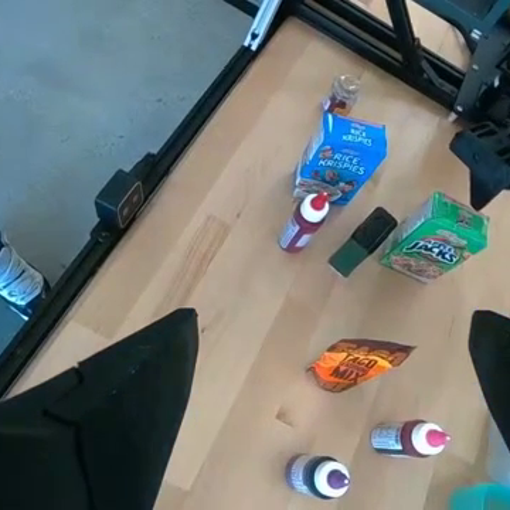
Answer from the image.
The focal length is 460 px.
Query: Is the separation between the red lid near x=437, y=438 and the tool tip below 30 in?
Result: Yes.
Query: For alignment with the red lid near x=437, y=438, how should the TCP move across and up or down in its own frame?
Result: 4.7 in right, then 9.9 in down.
